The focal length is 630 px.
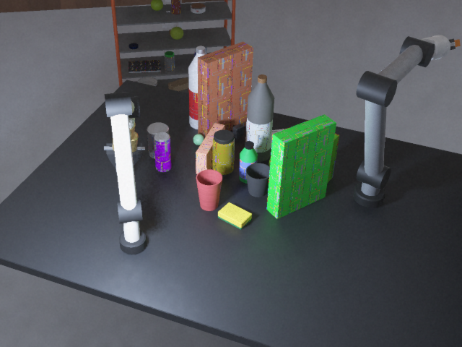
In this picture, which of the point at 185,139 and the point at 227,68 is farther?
the point at 185,139

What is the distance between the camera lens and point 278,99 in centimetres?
387.6

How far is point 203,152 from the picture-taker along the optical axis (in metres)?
2.06

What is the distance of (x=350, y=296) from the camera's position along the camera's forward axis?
170.9cm

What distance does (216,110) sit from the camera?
2.20 meters

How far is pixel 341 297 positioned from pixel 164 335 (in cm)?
100.0

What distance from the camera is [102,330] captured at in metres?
2.48

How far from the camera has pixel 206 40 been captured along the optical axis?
3.72m

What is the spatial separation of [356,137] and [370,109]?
61.0cm

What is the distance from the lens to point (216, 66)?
2.09 metres

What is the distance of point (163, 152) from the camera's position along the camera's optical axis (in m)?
2.06

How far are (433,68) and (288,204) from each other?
2712mm

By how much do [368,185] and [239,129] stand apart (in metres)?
0.53

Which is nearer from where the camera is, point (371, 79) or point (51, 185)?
point (371, 79)

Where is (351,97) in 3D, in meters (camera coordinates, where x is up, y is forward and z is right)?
(0.477, 3.917, 0.757)

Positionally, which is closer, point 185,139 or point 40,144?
point 185,139

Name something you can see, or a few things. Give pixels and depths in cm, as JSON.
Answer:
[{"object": "box", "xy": [224, 87], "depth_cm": 216.3}, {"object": "charger", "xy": [237, 131], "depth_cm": 225.8}]

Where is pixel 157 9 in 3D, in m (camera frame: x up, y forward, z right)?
(0.945, 3.615, -0.423)
